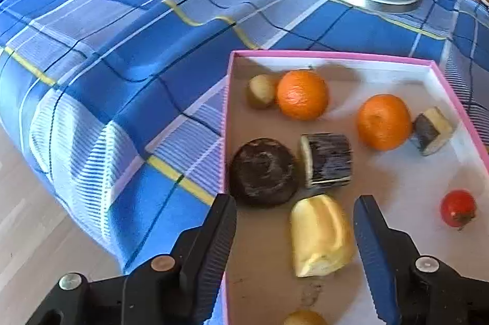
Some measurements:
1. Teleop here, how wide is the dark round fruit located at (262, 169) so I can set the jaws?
0.040 metres
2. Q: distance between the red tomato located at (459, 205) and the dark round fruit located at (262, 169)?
0.131 metres
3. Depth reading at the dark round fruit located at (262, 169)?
0.188 metres
